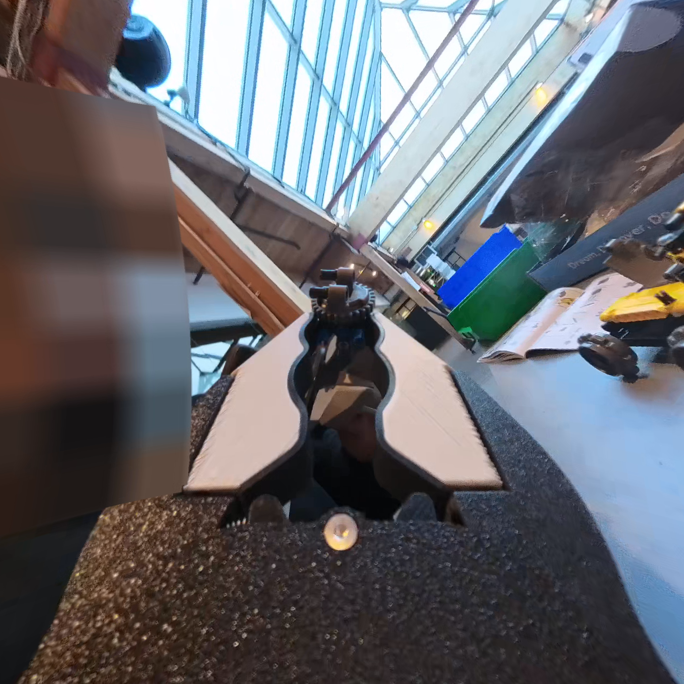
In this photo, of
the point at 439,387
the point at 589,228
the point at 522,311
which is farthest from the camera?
the point at 522,311

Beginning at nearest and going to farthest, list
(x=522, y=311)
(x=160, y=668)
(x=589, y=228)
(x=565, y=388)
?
(x=160, y=668)
(x=565, y=388)
(x=589, y=228)
(x=522, y=311)

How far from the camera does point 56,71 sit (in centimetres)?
137.4

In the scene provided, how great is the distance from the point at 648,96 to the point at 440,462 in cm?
53.0

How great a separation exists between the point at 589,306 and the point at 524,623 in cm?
40.0

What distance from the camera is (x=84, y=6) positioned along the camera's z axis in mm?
1331

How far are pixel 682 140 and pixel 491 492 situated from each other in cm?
43.7

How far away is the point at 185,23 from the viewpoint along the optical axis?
3.018 m

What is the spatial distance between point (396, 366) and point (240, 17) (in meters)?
5.282

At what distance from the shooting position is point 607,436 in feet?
0.597

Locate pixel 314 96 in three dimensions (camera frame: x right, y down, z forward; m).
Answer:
(-0.460, -4.115, 4.935)

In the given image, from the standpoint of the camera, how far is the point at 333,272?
0.439ft

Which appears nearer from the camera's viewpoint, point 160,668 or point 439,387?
point 160,668

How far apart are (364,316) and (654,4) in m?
0.425

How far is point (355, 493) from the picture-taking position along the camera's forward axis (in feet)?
1.045

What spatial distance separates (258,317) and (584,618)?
3.997 ft

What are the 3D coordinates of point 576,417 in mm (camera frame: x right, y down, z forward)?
(175, 56, 219)

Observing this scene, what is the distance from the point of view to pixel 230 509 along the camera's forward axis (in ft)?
0.195

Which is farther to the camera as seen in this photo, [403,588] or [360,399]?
[360,399]

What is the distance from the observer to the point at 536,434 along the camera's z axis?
24.1 centimetres

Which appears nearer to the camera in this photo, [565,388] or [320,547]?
[320,547]

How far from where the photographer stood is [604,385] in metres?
0.223

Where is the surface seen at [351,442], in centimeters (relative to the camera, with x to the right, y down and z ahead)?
(0.9, 8.7, 25.7)
